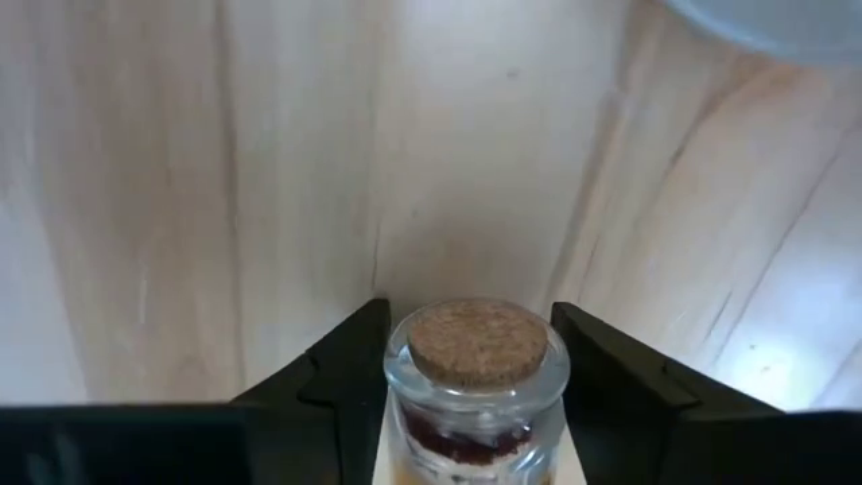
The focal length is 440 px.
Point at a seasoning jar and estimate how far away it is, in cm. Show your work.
Pixel: (477, 357)
Edges: (391, 392), (562, 392)
Span in the image = 562 - 391 = 171 px
Actual span: about 3.1 cm
Depth = focal length * actual span / span in the image = 440 * 3.1 / 171 = 8.0 cm
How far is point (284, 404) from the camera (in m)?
0.057
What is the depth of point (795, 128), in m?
0.101
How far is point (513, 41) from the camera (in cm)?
8.0
